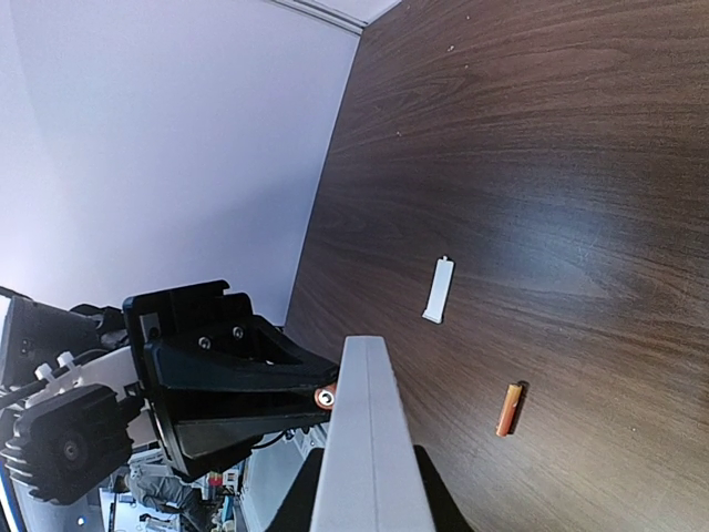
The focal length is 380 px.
Comparing how far the spot at <490, 62> and the spot at <222, 208> are from the camera, the farther is the spot at <222, 208>.
Comparing how far the spot at <49, 330> and the spot at <628, 335> are from the camera, the farther is the spot at <628, 335>.
Comparing how far the spot at <98, 386> and the spot at <567, 289> are from the camera, the farther is the spot at <567, 289>.
